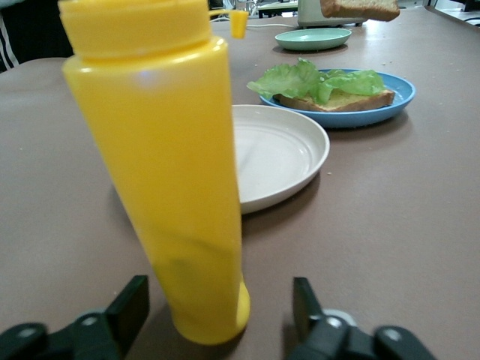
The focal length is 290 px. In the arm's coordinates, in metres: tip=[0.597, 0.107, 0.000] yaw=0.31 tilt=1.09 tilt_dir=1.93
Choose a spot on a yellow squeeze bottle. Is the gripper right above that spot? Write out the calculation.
Yellow squeeze bottle: pixel (172, 172)
Going straight down, the gripper lands at: (224, 294)
Offset right in the picture: about 0.000 m
Offset up in the picture: about -0.029 m (as if seen from straight overhead; perspective puts the point's pixel above the landing spot)
Picture right, in the arm's axes = (cos(yaw), sin(yaw)) = (cos(0.31), sin(0.31)) = (0.952, 0.305)
Picture up, in the arm's axes = (-sin(yaw), cos(yaw)) = (-0.305, 0.952)
Move = offset right * picture right + offset up * picture up = 0.000 * (0.952, 0.305) + (-0.029) * (-0.305, 0.952) = (0.009, -0.028) m
Target = tip + move = (0.597, 0.107) + (0.009, -0.028) = (0.606, 0.079) m
Length of the move = sqrt(0.009^2 + (-0.028)^2) = 0.029 m
Lined up (within 0.02 m)? 0.029 >= 0.02, so no
